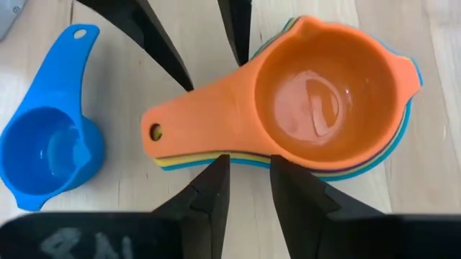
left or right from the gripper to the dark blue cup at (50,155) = left
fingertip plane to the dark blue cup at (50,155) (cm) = 6.6
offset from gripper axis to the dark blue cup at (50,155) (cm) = left 15.2 and down 2.8
